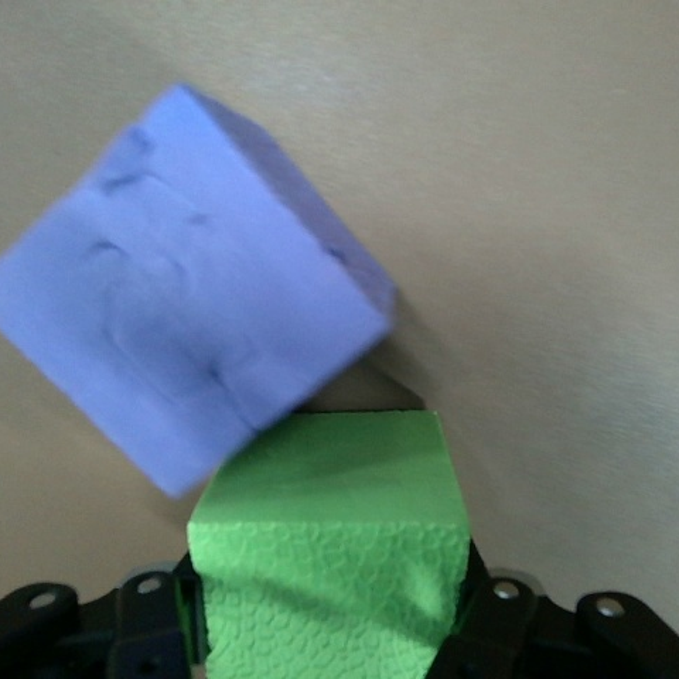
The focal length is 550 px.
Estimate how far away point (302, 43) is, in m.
0.149
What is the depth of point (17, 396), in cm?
17.7
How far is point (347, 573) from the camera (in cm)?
11.6
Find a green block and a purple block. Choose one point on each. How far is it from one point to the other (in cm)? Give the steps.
Green block: pixel (328, 536), depth: about 11.4 cm
Purple block: pixel (190, 293), depth: about 10.7 cm
Offset across the image: about 5.7 cm
Depth offset = 11.4 - 10.7 = 0.7 cm
Distance = sqrt(offset across the image^2 + depth offset^2) = sqrt(5.7^2 + 0.7^2) = 5.7 cm
